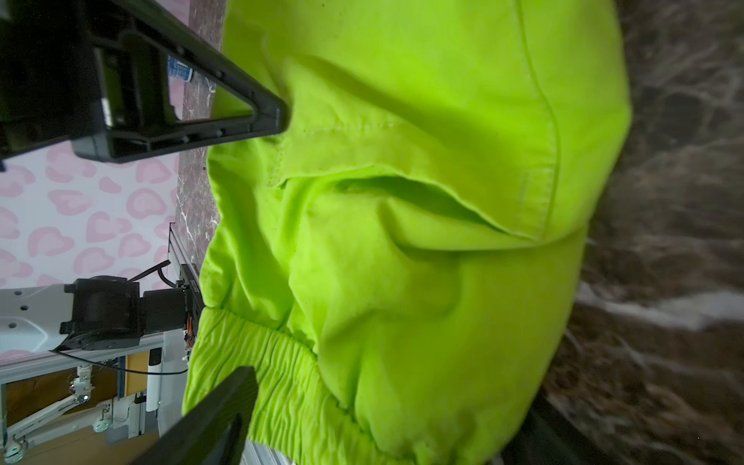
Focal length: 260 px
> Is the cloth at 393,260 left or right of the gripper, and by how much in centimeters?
Right by 0.7 cm.
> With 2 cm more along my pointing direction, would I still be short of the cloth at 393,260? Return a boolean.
False
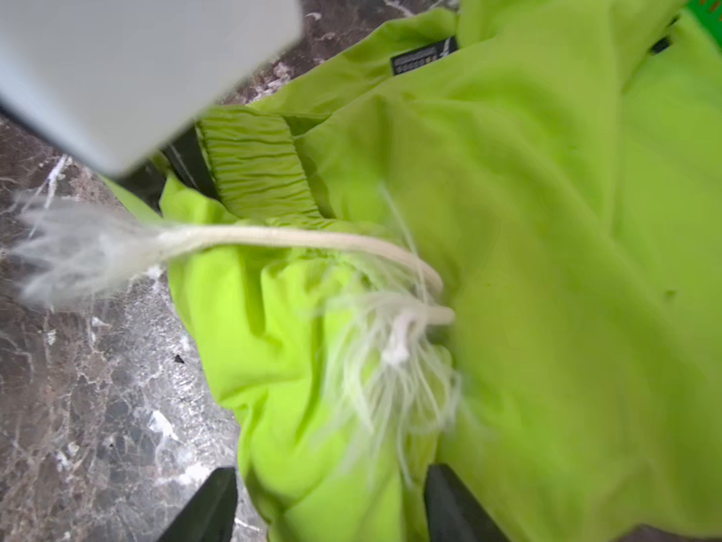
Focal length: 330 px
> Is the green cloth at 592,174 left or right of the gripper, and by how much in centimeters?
Right by 11.8 cm.
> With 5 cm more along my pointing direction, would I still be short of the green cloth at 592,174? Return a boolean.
True
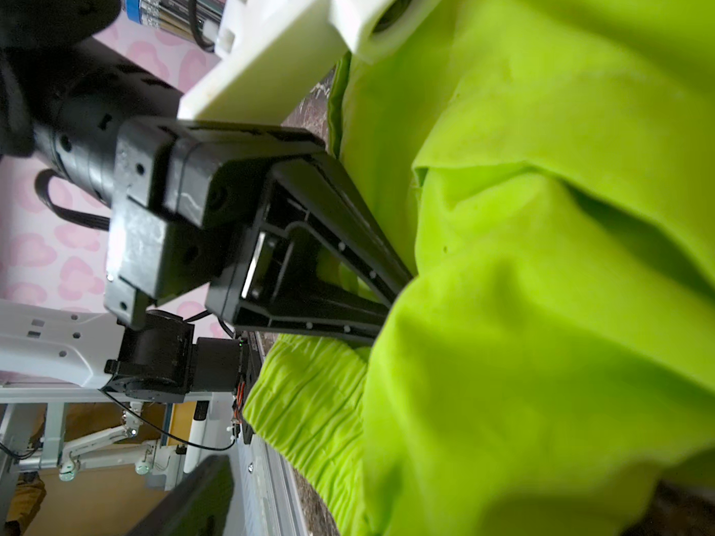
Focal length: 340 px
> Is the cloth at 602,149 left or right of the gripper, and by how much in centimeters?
Right by 3.7 cm.
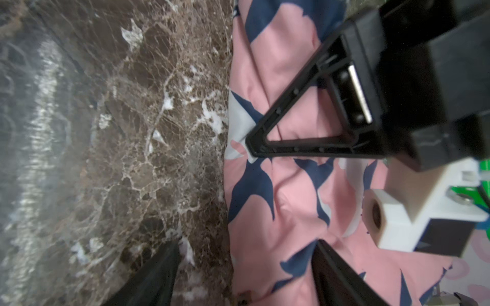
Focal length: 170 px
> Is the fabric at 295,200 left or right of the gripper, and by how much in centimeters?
Right by 3.2 cm.
